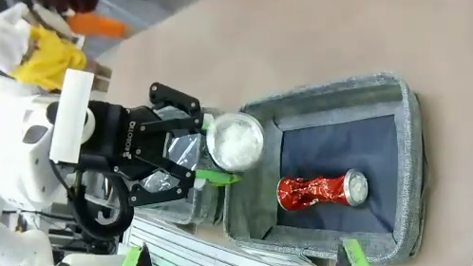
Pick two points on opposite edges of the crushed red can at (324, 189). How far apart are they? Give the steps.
Actual size ~ 13.0 cm
Opposite edges: (276, 193), (366, 186)
Apparent size = sqrt((366 - 276)**2 + (193 - 186)**2) = 90 px
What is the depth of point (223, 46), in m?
0.761
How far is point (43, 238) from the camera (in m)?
0.890
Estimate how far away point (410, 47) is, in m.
0.441
